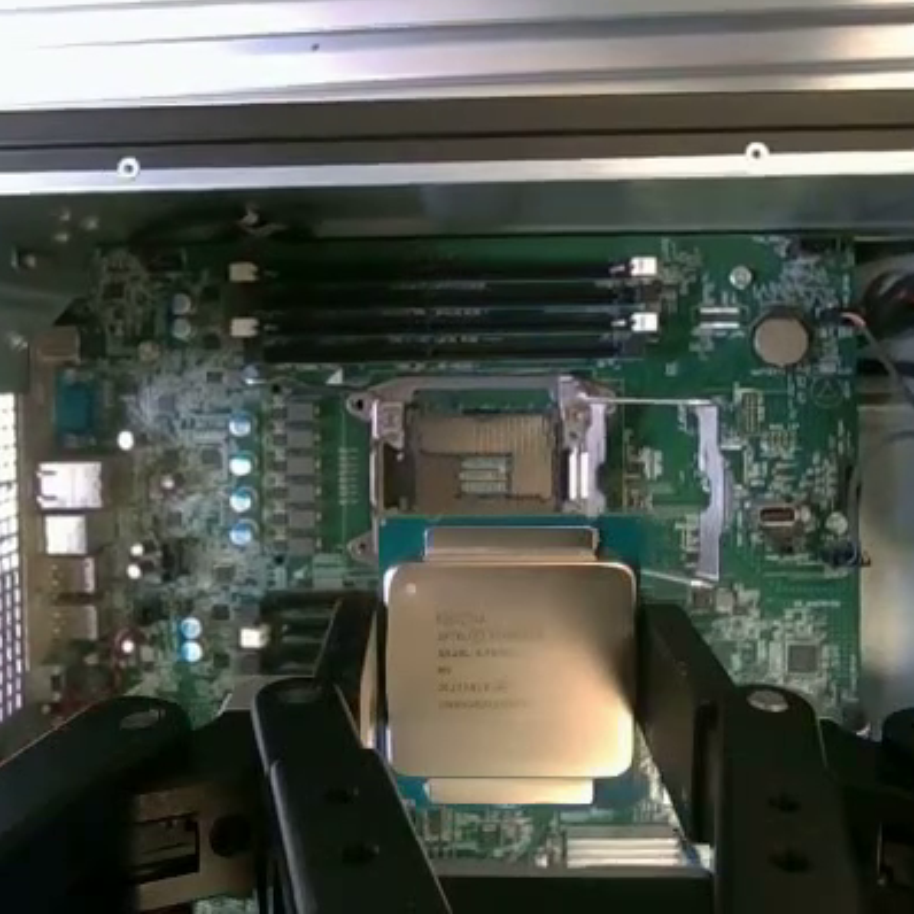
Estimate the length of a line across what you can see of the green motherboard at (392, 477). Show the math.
Physical size ≈ 28.1 cm
Opposite edges: (118, 478), (853, 476)
Size in pixels = √((853 − 118)² + (478 − 476)²) = 735 px
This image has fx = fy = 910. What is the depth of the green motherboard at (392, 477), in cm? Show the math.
Depth = focal length × physical size ÷ size in pixels = 910 × 28.1 ÷ 735 = 34.8 cm
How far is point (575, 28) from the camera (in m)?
0.371
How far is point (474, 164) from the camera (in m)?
0.195
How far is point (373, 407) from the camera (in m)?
0.346
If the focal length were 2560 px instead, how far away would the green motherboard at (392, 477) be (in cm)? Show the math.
Depth = focal length × physical size ÷ size in pixels = 2560 × 28.1 ÷ 735 = 97.9 cm
